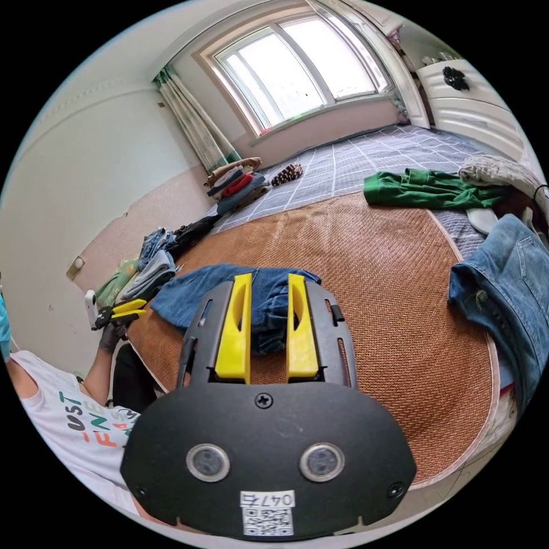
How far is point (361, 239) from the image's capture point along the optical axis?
1.455 feet

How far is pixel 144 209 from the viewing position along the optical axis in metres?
1.77

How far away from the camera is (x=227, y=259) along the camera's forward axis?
0.78m

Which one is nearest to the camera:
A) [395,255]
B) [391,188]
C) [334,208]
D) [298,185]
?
[395,255]

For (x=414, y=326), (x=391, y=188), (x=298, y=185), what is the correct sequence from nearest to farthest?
(x=414, y=326) → (x=391, y=188) → (x=298, y=185)

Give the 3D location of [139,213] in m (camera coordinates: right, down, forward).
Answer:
(-1.966, -0.965, 1.707)

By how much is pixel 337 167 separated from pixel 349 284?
3.877 feet

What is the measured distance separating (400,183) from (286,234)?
0.55 metres

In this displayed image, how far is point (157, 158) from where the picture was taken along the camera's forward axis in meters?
1.82

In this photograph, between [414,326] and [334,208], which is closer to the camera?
[414,326]

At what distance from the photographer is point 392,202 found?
0.45m

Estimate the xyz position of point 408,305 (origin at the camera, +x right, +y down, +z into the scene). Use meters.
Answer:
(0.273, 0.051, 0.260)

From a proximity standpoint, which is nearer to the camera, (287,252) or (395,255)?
(395,255)

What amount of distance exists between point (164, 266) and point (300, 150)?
2.78 metres

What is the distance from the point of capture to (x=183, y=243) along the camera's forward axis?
1.26 meters

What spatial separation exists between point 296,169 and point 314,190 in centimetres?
54.2

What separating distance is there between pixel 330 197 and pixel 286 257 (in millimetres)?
444

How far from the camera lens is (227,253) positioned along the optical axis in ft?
2.75

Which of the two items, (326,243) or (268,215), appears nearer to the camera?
(326,243)

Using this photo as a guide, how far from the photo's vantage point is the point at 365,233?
451mm

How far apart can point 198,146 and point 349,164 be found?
2.94 metres

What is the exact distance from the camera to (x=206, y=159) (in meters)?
2.44

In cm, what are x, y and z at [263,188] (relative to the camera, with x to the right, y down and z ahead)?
(-10.8, -83.8, 132.7)
